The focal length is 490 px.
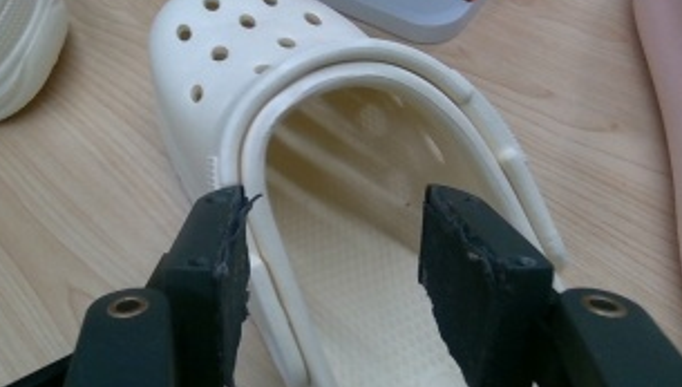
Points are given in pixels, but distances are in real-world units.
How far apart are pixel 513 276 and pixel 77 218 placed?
0.694ft

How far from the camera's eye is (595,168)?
0.758ft

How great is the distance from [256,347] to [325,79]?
113 mm

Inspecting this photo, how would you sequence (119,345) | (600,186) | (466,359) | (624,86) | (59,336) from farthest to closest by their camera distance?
(624,86), (600,186), (59,336), (466,359), (119,345)

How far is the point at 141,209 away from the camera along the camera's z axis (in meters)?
0.22

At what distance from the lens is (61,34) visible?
253 millimetres

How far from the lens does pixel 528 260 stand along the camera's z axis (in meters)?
0.07

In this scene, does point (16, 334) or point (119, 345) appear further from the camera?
point (16, 334)

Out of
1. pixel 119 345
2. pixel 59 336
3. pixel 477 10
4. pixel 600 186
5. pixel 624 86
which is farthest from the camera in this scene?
pixel 477 10

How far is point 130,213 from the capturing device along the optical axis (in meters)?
0.22

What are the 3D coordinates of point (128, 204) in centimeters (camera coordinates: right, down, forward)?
(-10.2, 0.5, 22.4)

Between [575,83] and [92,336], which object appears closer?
[92,336]

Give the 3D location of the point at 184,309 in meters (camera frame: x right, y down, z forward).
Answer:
(-0.023, 0.017, 0.070)

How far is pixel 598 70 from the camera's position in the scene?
0.859 feet

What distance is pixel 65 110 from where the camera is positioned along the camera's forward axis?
0.839 feet

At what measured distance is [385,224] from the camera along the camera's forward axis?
207 millimetres

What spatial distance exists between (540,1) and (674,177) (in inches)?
5.04

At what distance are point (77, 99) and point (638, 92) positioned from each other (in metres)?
0.29

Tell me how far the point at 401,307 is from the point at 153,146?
5.75 inches

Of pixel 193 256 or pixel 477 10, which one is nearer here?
pixel 193 256

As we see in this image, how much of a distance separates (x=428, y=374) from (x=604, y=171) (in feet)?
0.41

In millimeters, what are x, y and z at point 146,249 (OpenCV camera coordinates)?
(-88, 25, 212)

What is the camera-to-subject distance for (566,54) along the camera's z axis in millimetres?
269
